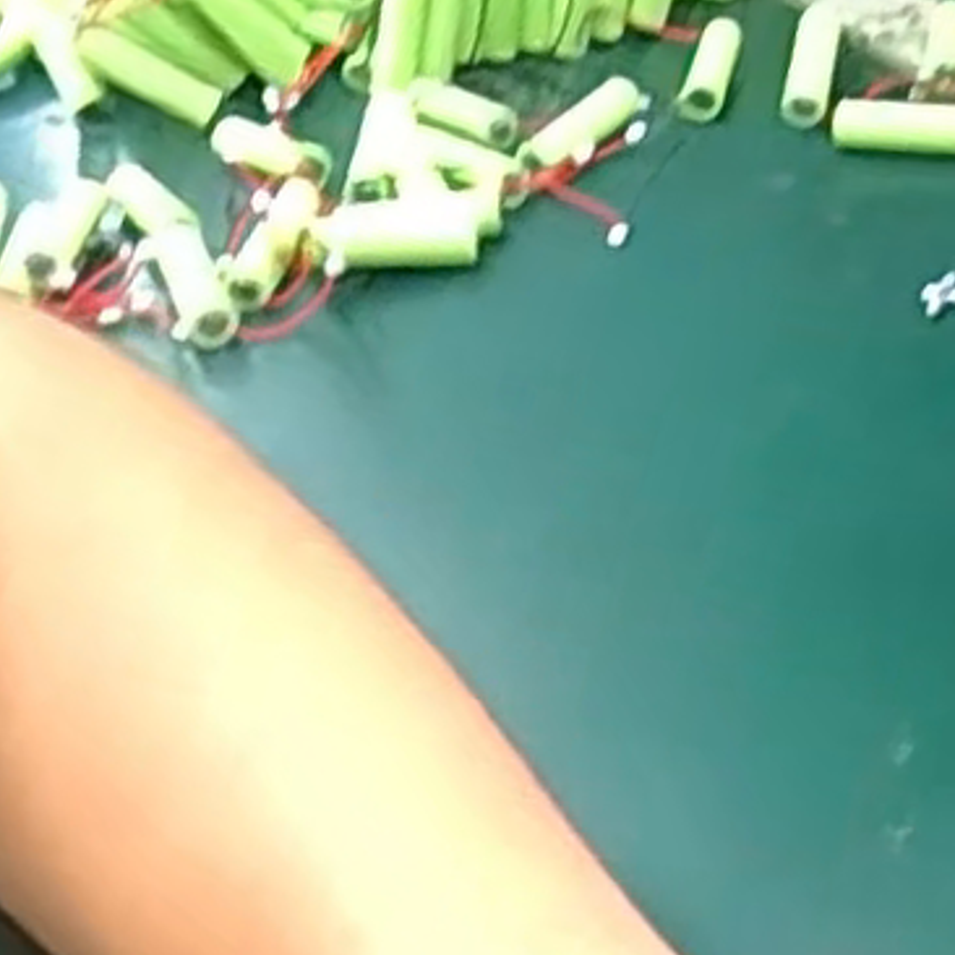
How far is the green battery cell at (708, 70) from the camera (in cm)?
57.5
